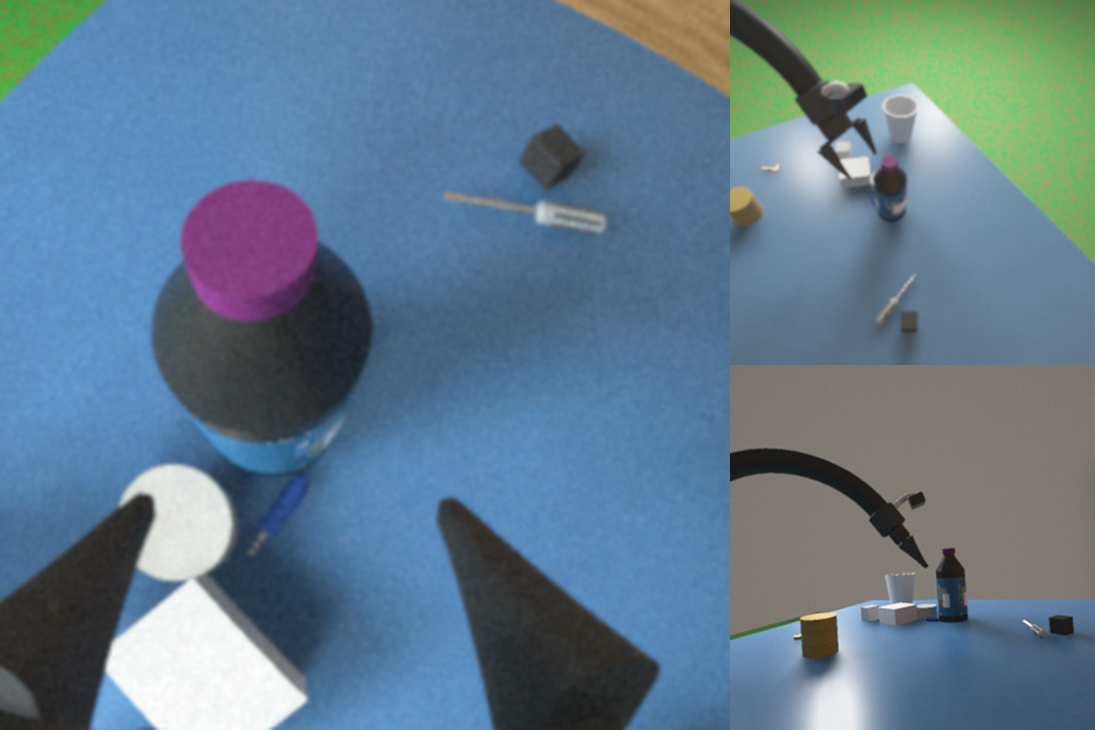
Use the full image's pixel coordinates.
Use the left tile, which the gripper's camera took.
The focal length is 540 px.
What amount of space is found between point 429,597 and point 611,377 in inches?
6.36

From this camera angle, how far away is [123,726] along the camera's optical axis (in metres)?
0.207

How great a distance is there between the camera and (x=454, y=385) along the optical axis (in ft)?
0.932

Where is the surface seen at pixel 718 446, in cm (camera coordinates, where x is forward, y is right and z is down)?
(29.5, 22.7, 5.3)

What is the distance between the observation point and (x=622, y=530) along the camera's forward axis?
271 millimetres

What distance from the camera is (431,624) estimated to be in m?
0.245

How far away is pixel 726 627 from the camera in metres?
0.260

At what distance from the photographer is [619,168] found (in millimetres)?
353

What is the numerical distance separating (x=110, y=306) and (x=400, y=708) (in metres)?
0.260

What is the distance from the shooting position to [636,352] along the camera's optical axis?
0.306 metres

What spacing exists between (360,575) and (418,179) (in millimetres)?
232

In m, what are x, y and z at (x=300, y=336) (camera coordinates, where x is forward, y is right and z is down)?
(0.133, -0.016, -0.007)

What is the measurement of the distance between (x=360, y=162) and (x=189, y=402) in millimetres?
228

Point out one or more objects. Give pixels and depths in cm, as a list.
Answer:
- screwdriver (542, 212): 31.3 cm
- cube (550, 156): 31.0 cm
- plug (281, 509): 24.3 cm
- block (204, 669): 19.2 cm
- cylinder (184, 523): 21.7 cm
- bottle (267, 360): 13.3 cm

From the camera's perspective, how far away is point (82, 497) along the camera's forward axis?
0.787 ft
